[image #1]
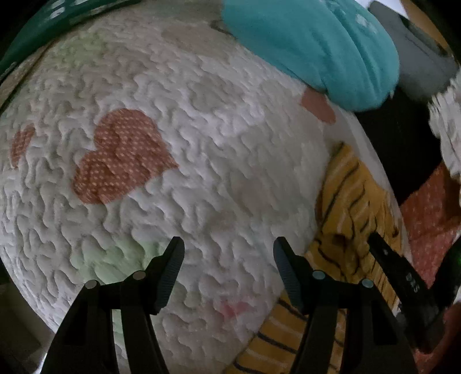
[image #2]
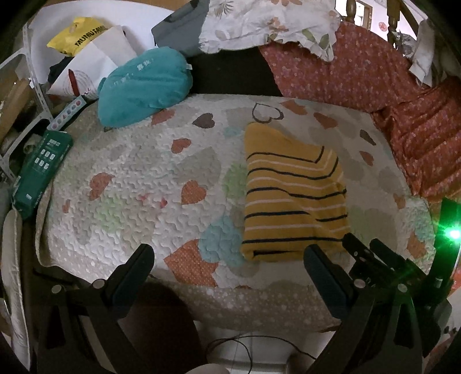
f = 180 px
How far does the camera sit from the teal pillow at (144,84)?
It's 458mm away.
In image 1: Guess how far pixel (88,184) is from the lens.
I'd estimate 101mm.
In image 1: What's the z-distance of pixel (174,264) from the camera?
It's about 91mm away.
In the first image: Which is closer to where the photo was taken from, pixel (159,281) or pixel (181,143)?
Pixel (159,281) is closer.
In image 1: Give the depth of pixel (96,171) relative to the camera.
It's 106mm away.
